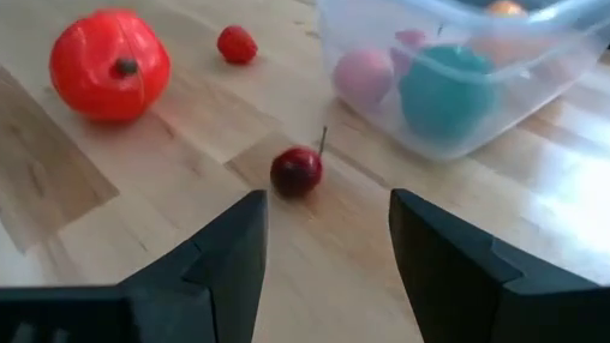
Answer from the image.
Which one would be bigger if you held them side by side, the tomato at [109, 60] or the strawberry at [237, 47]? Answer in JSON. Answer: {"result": "tomato"}
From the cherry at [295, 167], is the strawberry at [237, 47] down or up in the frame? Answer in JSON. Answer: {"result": "up"}
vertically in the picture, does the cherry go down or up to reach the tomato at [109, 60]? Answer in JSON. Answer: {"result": "up"}
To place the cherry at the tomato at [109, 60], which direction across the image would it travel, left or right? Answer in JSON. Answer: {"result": "left"}
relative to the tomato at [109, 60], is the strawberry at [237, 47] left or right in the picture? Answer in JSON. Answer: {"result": "right"}
